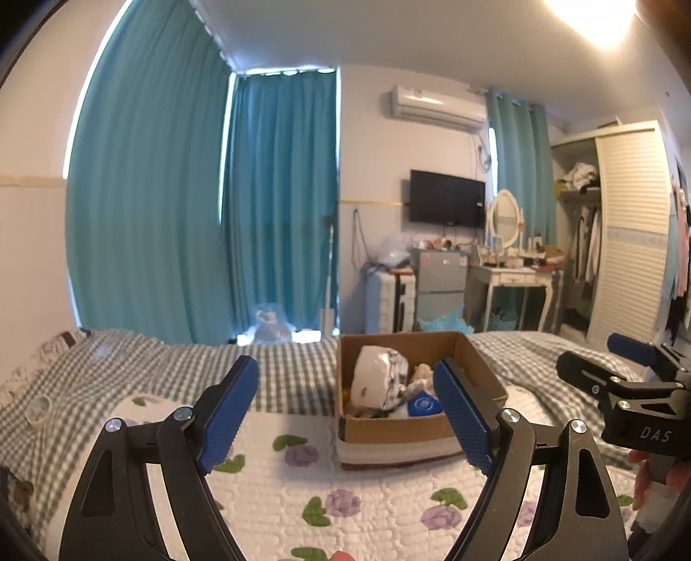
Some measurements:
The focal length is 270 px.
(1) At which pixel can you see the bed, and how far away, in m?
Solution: (277, 488), 0.26 m
